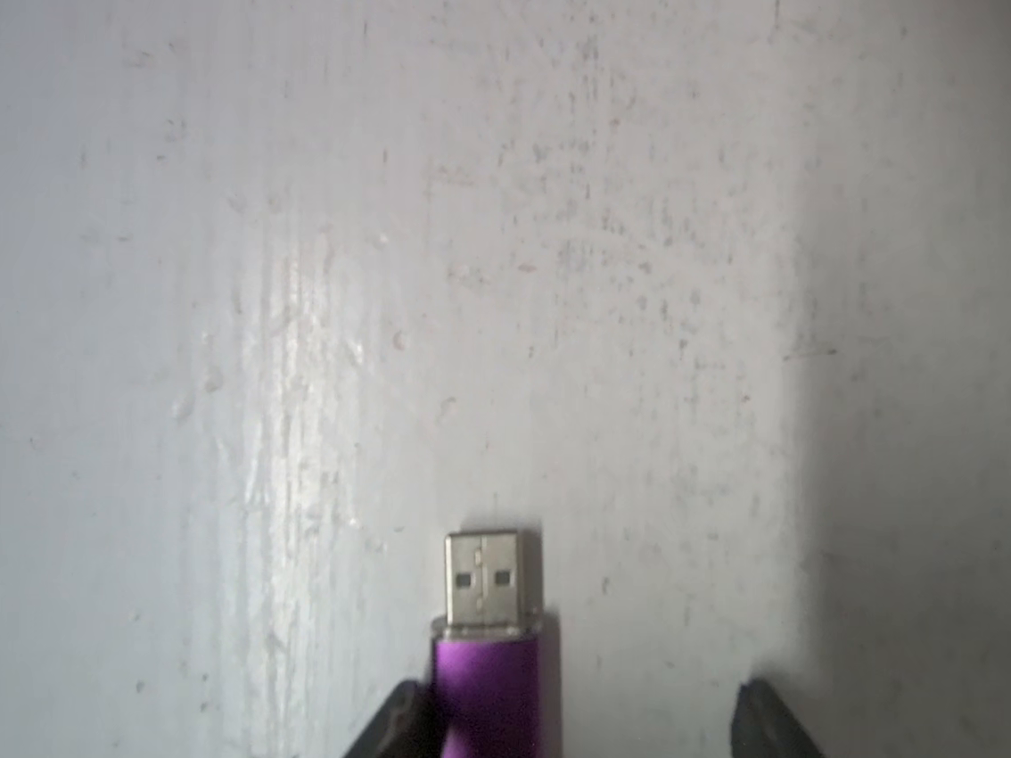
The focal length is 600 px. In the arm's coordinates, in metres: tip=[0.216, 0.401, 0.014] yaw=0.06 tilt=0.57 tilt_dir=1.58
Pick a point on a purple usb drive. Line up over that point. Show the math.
Purple usb drive: at (485, 748)
Where the gripper would land: (587, 702)
Offset right in the image ≈ -0.016 m
Offset up in the image ≈ -0.003 m
Image right, in the arm's axes = (cos(yaw), sin(yaw)) = (cos(0.06), sin(0.06)) = (0.998, 0.060)
Image up, in the arm's axes = (-sin(yaw), cos(yaw)) = (-0.060, 0.998)
Move = offset right × image right + offset up × image up = -0.016 × (0.998, 0.060) + (-0.003) × (-0.060, 0.998) = (-0.016, -0.004) m
Target = tip + move = (0.216, 0.401) + (-0.016, -0.004) = (0.200, 0.397) m
Length of the move = √((-0.016)² + (-0.004)²) = 0.016 m
Lined up already (within 0.02 m)? 0.016 < 0.02, so yes
